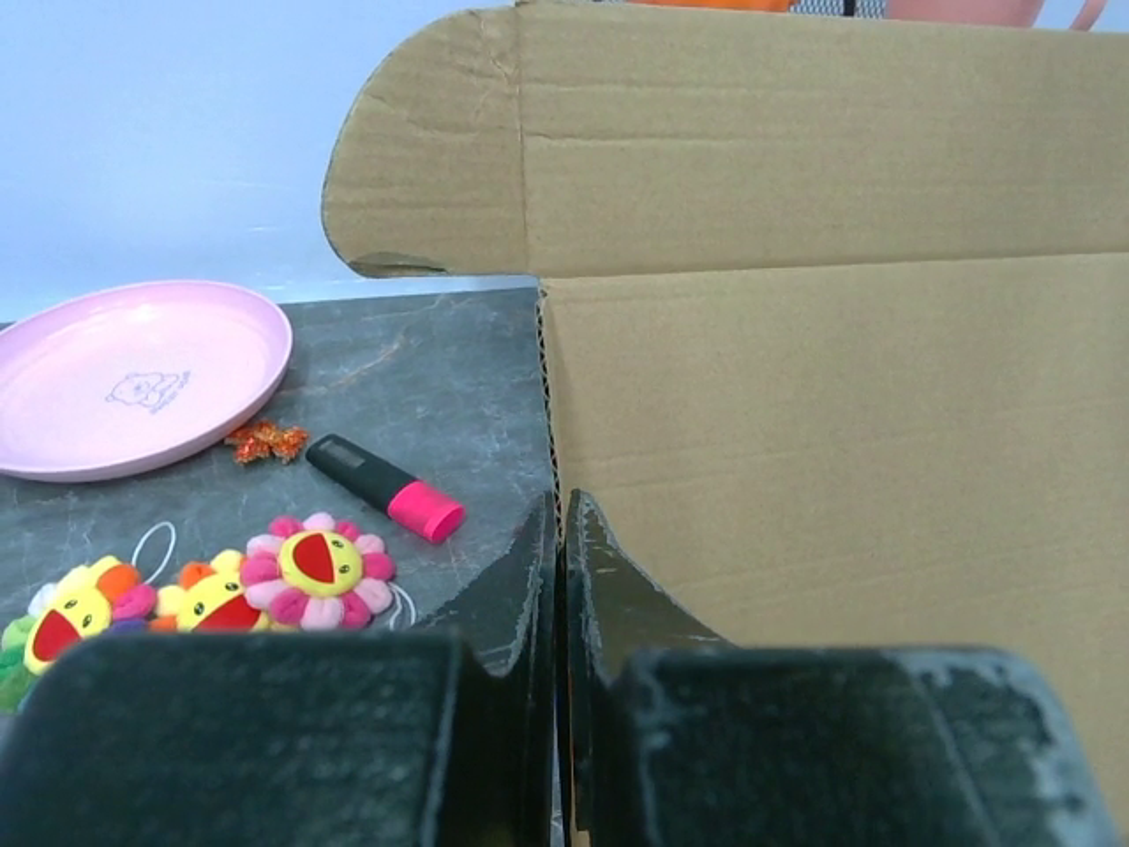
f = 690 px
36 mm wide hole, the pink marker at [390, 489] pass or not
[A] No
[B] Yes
[B] Yes
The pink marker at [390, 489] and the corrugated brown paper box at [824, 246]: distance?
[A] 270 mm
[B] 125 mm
[A] 270 mm
